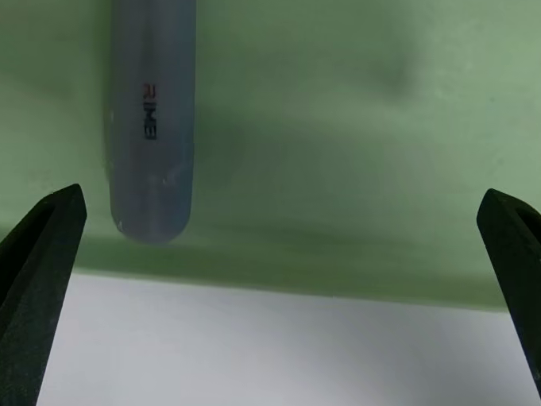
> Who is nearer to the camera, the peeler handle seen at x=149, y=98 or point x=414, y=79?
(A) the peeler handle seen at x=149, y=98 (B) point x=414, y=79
(A) the peeler handle seen at x=149, y=98
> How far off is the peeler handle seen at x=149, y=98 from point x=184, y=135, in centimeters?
1.5 centimeters
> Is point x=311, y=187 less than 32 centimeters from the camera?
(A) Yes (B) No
(A) Yes
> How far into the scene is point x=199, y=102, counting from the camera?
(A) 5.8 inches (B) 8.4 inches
(A) 5.8 inches
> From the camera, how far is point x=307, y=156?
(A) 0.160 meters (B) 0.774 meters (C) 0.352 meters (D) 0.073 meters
(A) 0.160 meters
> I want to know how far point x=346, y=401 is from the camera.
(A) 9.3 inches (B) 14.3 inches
(A) 9.3 inches
